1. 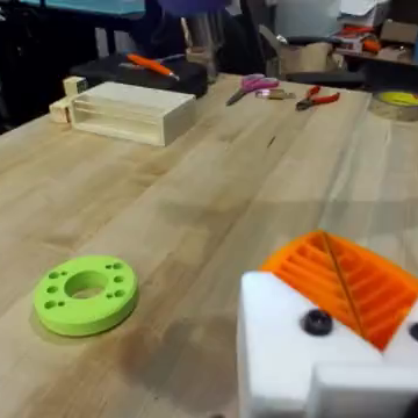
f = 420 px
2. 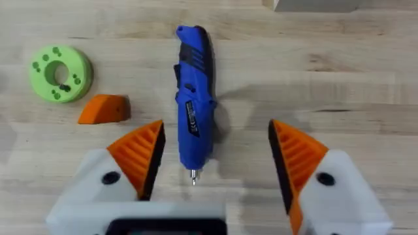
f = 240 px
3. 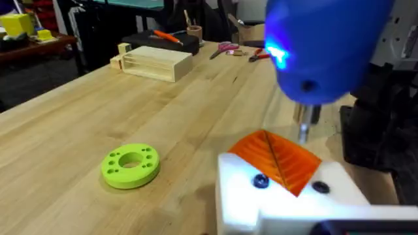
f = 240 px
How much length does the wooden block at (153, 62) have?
21.5 centimetres
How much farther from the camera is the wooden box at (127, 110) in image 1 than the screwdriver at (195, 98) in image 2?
35.8 centimetres
